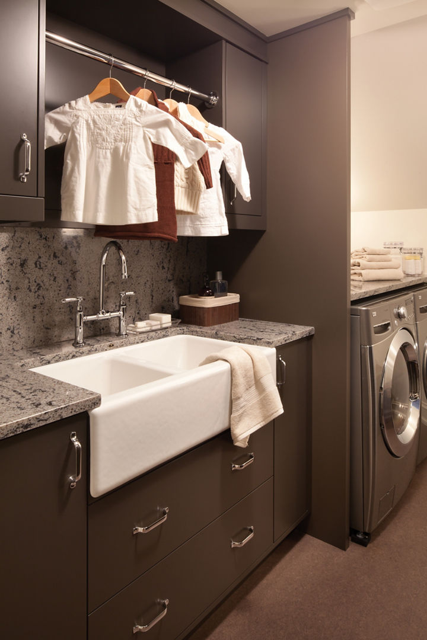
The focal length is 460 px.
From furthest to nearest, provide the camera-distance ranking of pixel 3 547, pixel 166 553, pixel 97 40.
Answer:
pixel 97 40 → pixel 166 553 → pixel 3 547

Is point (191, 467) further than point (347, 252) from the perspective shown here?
No

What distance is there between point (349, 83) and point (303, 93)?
0.21 m

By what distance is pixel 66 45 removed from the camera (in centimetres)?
145

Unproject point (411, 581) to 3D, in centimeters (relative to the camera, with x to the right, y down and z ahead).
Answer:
(81, 107, 189)

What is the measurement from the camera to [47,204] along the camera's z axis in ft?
4.83

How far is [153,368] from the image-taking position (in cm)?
158

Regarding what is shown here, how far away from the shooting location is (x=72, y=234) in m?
1.82

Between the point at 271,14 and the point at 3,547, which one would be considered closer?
the point at 3,547

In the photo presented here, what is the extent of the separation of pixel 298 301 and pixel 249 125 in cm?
82

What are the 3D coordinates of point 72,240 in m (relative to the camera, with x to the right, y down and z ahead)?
(-0.56, -0.31, 1.82)

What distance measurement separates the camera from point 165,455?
129 cm

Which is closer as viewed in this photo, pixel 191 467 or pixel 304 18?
pixel 191 467

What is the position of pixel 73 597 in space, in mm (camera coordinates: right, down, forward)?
(-333, 662, 1103)

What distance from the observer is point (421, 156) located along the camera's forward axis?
2.96 metres

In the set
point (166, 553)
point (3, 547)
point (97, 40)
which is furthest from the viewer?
point (97, 40)

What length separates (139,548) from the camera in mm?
1266

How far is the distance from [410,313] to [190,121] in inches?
59.1

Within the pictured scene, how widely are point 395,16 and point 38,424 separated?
7.18 ft

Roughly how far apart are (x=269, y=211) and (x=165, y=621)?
1.69 m

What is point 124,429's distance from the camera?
1163mm

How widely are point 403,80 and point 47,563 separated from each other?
9.15 ft

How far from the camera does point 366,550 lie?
2.09m
